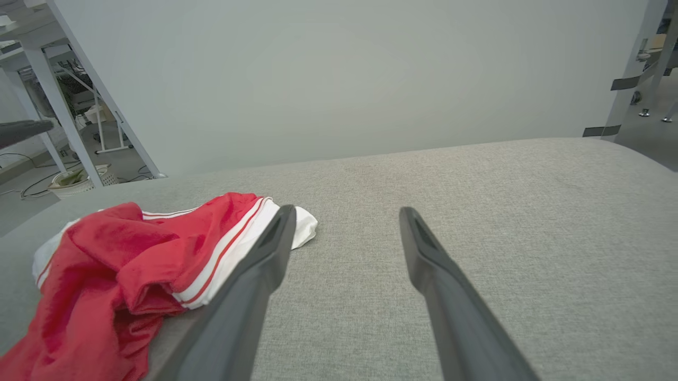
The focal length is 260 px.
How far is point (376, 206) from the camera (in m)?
0.30
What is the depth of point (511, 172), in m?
0.31
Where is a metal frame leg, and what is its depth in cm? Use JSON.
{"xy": [62, 114], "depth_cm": 95.6}
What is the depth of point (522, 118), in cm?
51.9
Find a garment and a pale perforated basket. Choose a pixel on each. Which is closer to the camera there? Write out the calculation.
Garment: pixel (140, 265), depth ≈ 18.3 cm
Pale perforated basket: pixel (55, 187), depth ≈ 126.1 cm
Comparison: 18.3 < 126.1
Answer: garment
